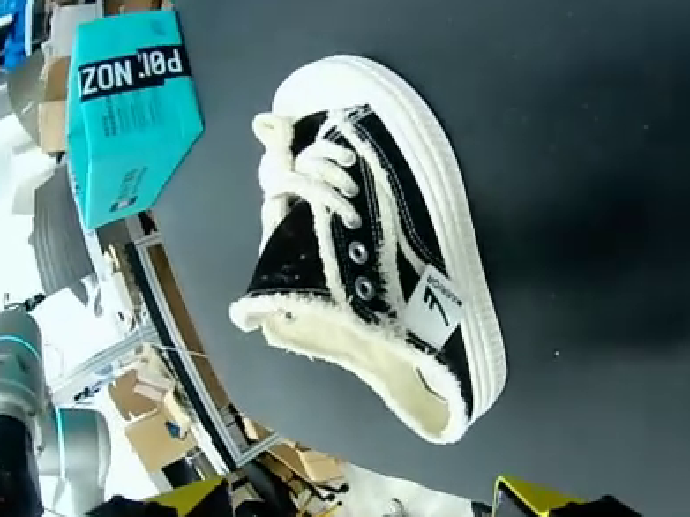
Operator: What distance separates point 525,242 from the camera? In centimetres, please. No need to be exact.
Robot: It's 19 centimetres away.
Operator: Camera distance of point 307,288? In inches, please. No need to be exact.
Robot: It's roughly 6 inches from the lens.
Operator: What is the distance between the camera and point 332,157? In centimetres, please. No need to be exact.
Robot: Close to 19 centimetres.
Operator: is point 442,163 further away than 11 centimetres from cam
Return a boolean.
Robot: True
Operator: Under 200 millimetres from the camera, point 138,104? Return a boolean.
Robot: False
